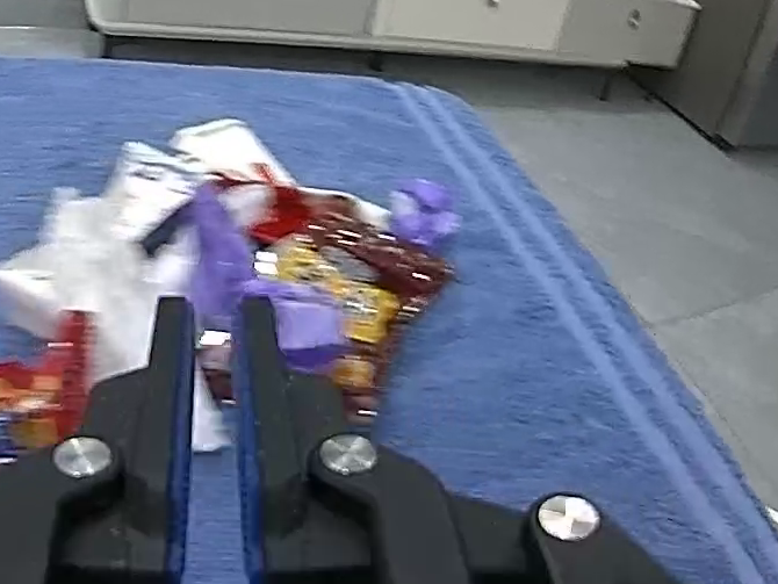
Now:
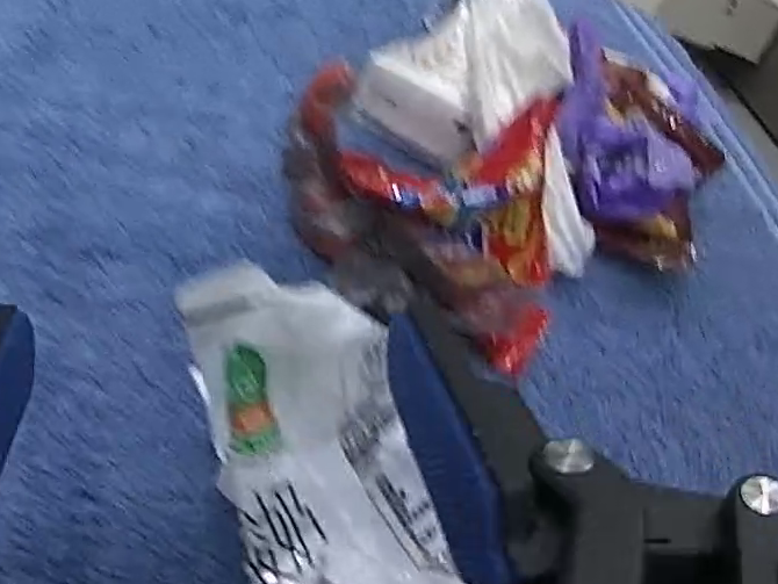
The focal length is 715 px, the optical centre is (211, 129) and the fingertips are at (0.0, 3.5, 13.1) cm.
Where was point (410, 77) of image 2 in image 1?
[26, 285]
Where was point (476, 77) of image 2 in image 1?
[54, 282]
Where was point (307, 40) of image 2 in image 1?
out of view
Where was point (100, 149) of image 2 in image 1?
out of view
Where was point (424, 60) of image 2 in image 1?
[39, 266]
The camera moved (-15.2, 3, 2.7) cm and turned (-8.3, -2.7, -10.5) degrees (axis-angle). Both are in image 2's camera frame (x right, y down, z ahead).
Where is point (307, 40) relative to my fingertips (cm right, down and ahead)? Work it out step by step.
Match in image 1: out of view, so can't triangulate
Estimated depth ≈ 33.9 cm
Right of the camera = (x − centre x) × depth ÷ focal length = (307 − 211) × 33.9 ÷ 715 = 4.6 cm
Down from the camera = (y − centre y) × depth ÷ focal length = (40 − 129) × 33.9 ÷ 715 = -4.2 cm
From the fingertips = (right, down, depth) − fingertips = (4.6, -4.2, 33.9) − (0.0, 3.5, 13.1) = (4.6, -7.7, 20.8) cm
Is that point where the fingertips would close? no
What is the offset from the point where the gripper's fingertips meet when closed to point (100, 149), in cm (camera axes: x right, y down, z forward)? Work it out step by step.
Match in image 1: out of view, so can't triangulate
Estimated depth ≈ 24.5 cm
Right of the camera = (x − centre x) × depth ÷ focal length = (100 − 211) × 24.5 ÷ 715 = -3.8 cm
Down from the camera = (y − centre y) × depth ÷ focal length = (149 − 129) × 24.5 ÷ 715 = 0.7 cm
From the fingertips = (right, down, depth) − fingertips = (-3.8, 0.7, 24.5) − (0.0, 3.5, 13.1) = (-3.8, -2.8, 11.4) cm
Is that point where the fingertips would close? no
